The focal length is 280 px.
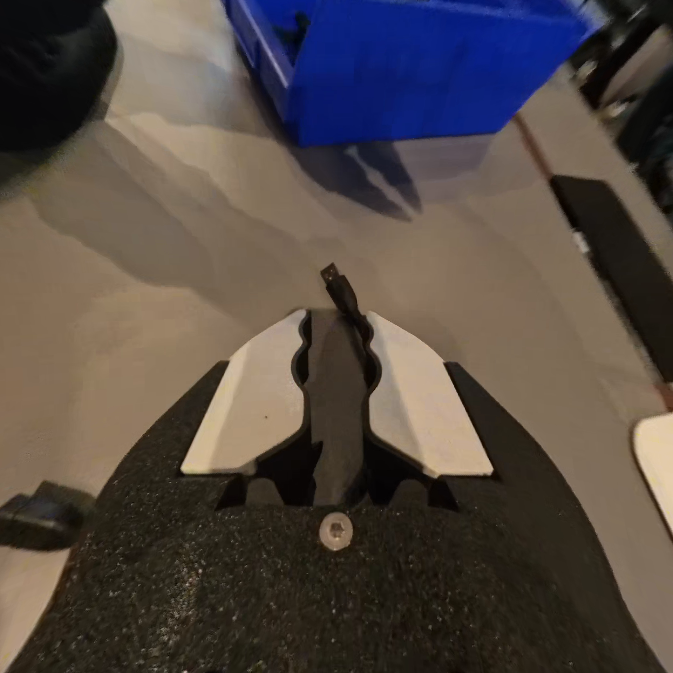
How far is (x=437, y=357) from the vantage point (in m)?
0.096

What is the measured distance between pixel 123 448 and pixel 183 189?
17.8 centimetres

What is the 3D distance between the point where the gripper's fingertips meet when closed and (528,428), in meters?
0.172

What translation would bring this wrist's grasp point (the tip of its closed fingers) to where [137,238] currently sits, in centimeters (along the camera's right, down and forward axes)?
(-13.1, -5.5, 4.4)

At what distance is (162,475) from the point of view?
0.199 ft

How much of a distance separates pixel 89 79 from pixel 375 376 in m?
0.311

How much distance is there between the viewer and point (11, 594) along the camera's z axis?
0.118 meters

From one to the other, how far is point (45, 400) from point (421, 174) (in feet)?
1.097

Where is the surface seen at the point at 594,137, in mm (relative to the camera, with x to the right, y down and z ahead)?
(371, -285, 406)

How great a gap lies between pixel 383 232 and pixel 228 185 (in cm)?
12.9

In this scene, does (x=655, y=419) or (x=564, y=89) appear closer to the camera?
(x=655, y=419)

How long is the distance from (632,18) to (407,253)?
474.5cm

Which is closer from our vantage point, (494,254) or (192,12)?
(494,254)

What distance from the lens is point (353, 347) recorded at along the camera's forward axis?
19.6cm

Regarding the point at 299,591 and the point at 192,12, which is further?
the point at 192,12

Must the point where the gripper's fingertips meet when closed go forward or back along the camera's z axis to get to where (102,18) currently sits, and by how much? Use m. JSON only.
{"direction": "forward", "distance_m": 0.089}

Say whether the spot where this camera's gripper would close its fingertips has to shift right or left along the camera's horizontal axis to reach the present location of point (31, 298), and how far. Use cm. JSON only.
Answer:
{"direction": "left", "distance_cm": 17.2}

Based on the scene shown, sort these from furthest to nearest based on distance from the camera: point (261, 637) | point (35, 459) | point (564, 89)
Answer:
point (564, 89)
point (35, 459)
point (261, 637)

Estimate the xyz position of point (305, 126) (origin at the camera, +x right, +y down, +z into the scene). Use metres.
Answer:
(-0.025, -0.173, 0.232)

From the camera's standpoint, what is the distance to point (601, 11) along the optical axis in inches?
124.47

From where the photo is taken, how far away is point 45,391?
145mm

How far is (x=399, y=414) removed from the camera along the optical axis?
75 mm

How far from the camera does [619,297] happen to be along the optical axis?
0.287 meters

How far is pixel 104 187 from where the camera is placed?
0.637ft

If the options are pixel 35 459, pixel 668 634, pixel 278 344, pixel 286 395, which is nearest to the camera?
pixel 286 395

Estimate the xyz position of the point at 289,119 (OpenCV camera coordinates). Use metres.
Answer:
(-0.037, -0.170, 0.221)

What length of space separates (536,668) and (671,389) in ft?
1.168
